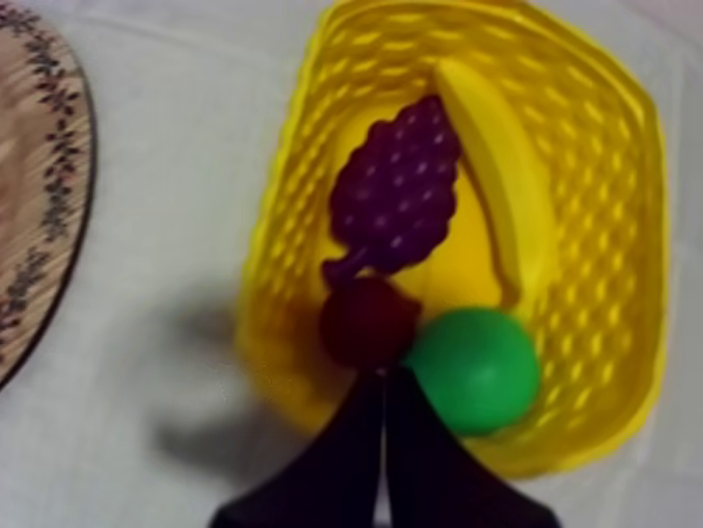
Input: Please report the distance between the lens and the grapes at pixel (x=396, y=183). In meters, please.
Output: about 0.258 meters
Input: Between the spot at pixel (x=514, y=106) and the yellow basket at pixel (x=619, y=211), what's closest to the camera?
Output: the yellow basket at pixel (x=619, y=211)
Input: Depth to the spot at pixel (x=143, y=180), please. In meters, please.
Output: about 0.292 meters
